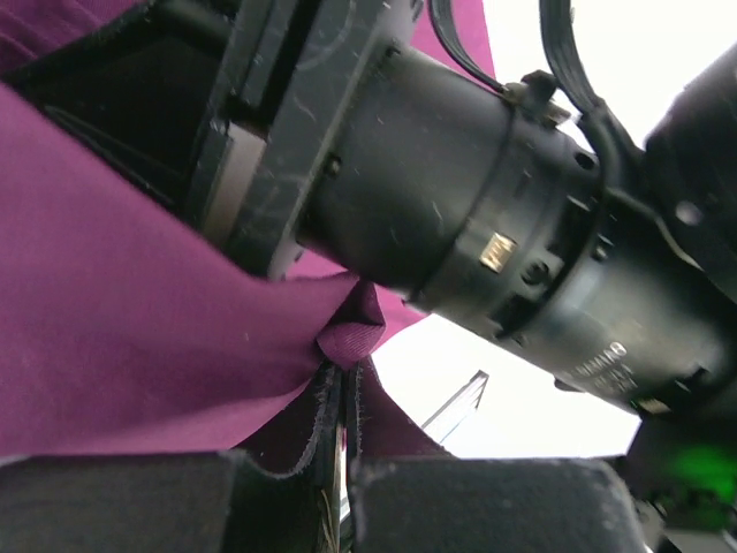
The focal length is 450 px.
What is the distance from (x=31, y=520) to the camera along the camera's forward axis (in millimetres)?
30

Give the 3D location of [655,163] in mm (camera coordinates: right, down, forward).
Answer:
(50, -21, 80)

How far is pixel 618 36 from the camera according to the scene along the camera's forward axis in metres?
0.48

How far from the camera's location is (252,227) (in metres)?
0.09

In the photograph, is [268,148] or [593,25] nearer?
[268,148]

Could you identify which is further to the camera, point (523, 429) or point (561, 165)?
point (523, 429)

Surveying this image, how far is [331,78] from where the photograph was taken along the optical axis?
0.07 metres

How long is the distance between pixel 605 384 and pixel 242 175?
0.10 meters

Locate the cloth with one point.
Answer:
(127,335)

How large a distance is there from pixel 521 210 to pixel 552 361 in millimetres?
40

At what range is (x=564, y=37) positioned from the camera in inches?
3.14

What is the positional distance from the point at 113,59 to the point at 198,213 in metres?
0.04

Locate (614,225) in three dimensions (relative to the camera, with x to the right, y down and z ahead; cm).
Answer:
(4.8, -1.1, 8.9)

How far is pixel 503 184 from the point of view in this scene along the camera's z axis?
0.09 metres

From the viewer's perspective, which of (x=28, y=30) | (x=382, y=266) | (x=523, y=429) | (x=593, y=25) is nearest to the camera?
(x=382, y=266)

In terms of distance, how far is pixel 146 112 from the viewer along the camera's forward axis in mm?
104

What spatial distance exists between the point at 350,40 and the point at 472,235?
0.04m

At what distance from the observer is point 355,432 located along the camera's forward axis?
0.08 meters
